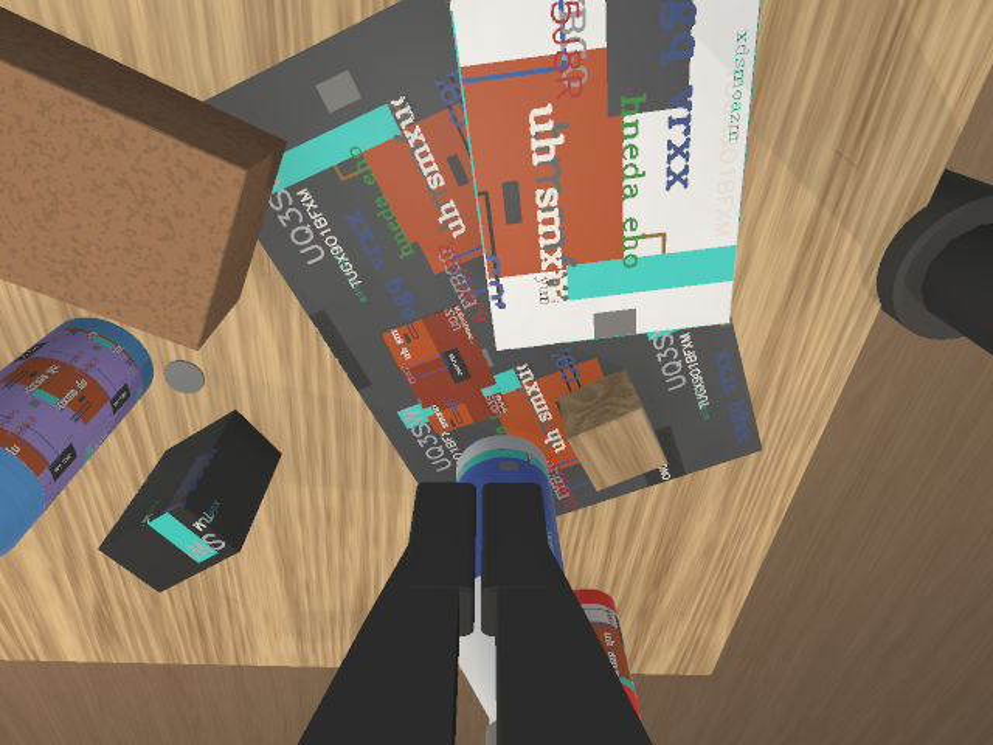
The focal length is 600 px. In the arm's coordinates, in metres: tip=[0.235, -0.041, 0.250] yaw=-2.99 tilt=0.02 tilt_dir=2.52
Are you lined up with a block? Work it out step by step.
Block: at (610, 430)
Where the gripper would land: (475, 177)
Error right in the picture ≈ 0.082 m
Error up in the picture ≈ -0.137 m
Picture right, in the arm's axes = (cos(yaw), sin(yaw)) = (cos(-2.99), sin(-2.99)) = (-0.989, -0.151)
Picture up, in the arm's axes = (-sin(yaw), cos(yaw)) = (0.151, -0.989)
Move = error right × picture right + error up × picture up = 0.082 × (-0.989, -0.151) + (-0.137) × (0.151, -0.989) = (-0.102, 0.123) m
Goal = tip + move = (0.235, -0.041) + (-0.102, 0.123) = (0.133, 0.082) m
Length of the move = √((-0.102)² + 0.123²) = 0.160 m
Lined up (within 0.02 m)? 0.160 ≥ 0.02, so no
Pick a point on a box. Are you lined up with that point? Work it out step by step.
Box: at (607, 160)
Where the gripper would land: (475, 177)
Error right in the picture ≈ 0.053 m
Error up in the picture ≈ 0.028 m
Picture right, in the arm's axes = (cos(yaw), sin(yaw)) = (cos(-2.99), sin(-2.99)) = (-0.989, -0.151)
Picture up, in the arm's axes = (-sin(yaw), cos(yaw)) = (0.151, -0.989)
Move = error right × picture right + error up × picture up = 0.053 × (-0.989, -0.151) + 0.028 × (0.151, -0.989) = (-0.048, -0.036) m
Goal = tip + move = (0.235, -0.041) + (-0.048, -0.036) = (0.187, -0.077) m
Length of the move = √((-0.048)² + (-0.036)²) = 0.060 m
Lined up (within 0.02 m)? 0.060 ≥ 0.02, so no
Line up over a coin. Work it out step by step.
Coin: at (183, 376)
Where the gripper would land: (475, 177)
Error right in the picture ≈ -0.188 m
Error up in the picture ≈ -0.129 m
Picture right, in the arm's axes = (cos(yaw), sin(yaw)) = (cos(-2.99), sin(-2.99)) = (-0.989, -0.151)
Picture up, in the arm's axes = (-sin(yaw), cos(yaw)) = (0.151, -0.989)
Move = error right × picture right + error up × picture up = -0.188 × (-0.989, -0.151) + (-0.129) × (0.151, -0.989) = (0.166, 0.156) m
Goal = tip + move = (0.235, -0.041) + (0.166, 0.156) = (0.401, 0.115) m
Length of the move = √(0.166² + 0.156²) = 0.228 m
Lined up already (within 0.02 m)? 0.228 ≥ 0.02, so no
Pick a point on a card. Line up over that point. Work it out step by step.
Card: at (446, 370)
Where the gripper would land: (475, 177)
Error right in the picture ≈ -0.019 m
Error up in the picture ≈ -0.124 m
Picture right, in the arm's axes = (cos(yaw), sin(yaw)) = (cos(-2.99), sin(-2.99)) = (-0.989, -0.151)
Picture up, in the arm's axes = (-sin(yaw), cos(yaw)) = (0.151, -0.989)
Move = error right × picture right + error up × picture up = -0.019 × (-0.989, -0.151) + (-0.124) × (0.151, -0.989) = (0.000, 0.126) m
Goal = tip + move = (0.235, -0.041) + (0.000, 0.126) = (0.235, 0.085) m
Length of the move = √(0.000² + 0.126²) = 0.126 m
Lined up already (within 0.02 m)? 0.126 ≥ 0.02, so no
